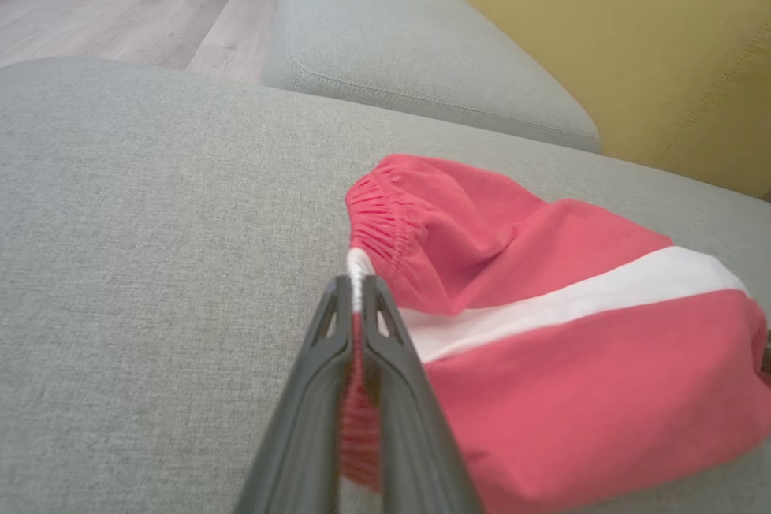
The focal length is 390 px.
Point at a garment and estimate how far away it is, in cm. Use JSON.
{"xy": [587, 329], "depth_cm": 13.7}
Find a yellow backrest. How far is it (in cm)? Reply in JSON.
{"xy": [699, 45], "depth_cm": 53.8}
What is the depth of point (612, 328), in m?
0.141
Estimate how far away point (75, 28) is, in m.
1.181
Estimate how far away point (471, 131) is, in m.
0.392
